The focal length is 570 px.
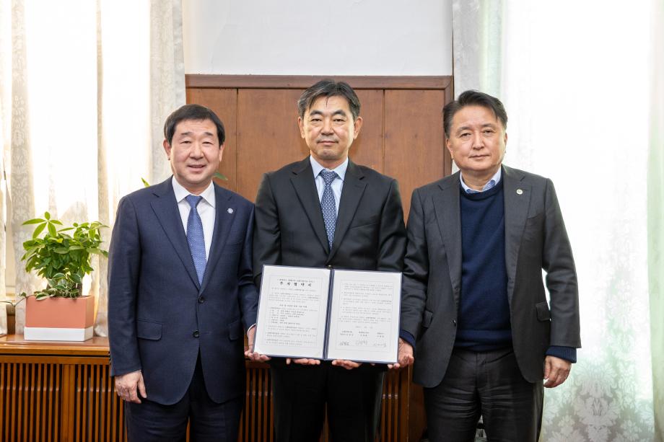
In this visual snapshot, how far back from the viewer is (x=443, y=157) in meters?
3.19

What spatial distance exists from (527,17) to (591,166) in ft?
2.71

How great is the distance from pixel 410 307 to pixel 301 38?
186cm

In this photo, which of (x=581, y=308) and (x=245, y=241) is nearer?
(x=245, y=241)

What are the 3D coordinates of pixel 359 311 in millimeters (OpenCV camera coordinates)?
(92, 309, 1939)

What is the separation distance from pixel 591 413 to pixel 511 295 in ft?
4.09

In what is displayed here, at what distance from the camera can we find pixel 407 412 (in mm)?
2779

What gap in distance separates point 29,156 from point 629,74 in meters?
3.13

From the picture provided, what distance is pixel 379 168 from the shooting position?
3.22 meters

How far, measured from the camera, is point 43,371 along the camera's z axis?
278cm

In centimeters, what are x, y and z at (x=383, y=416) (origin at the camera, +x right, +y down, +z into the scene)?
(25, 96, 279)

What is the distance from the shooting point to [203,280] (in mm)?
1958

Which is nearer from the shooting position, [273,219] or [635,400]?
[273,219]

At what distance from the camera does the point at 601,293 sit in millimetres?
2760

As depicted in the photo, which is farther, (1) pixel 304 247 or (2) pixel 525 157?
(2) pixel 525 157

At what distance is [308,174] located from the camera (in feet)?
7.04

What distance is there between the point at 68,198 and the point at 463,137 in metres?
2.19

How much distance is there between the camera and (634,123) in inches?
108

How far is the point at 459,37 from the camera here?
305 centimetres

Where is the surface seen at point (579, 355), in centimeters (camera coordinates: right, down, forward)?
(120, 65, 277)

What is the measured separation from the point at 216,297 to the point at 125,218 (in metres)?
0.42
